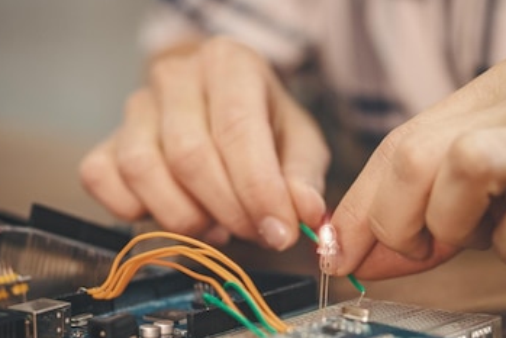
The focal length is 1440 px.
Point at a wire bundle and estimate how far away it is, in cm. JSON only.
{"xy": [213, 280], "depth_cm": 39.7}
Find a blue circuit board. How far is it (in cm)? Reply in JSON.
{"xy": [167, 318], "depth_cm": 40.2}
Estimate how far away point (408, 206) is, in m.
0.392
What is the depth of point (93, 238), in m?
0.438
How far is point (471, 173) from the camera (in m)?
0.369
